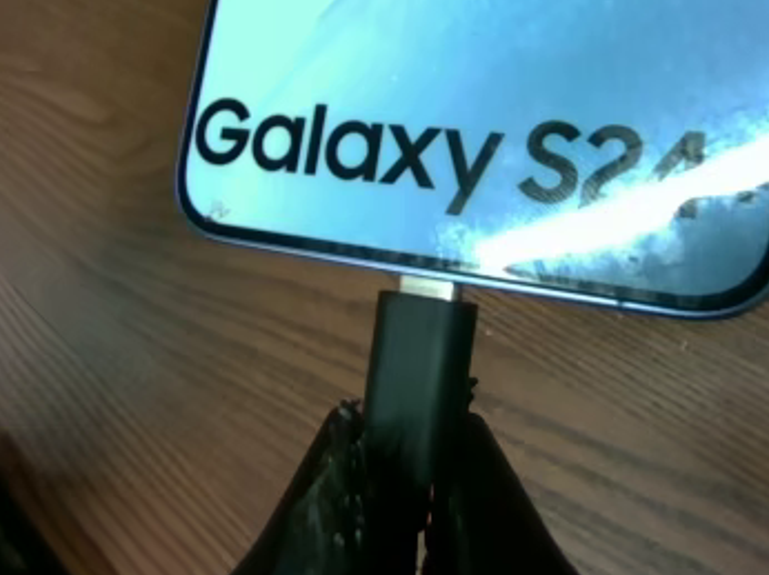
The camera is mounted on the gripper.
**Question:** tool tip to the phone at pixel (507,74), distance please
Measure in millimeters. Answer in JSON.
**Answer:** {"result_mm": 50}

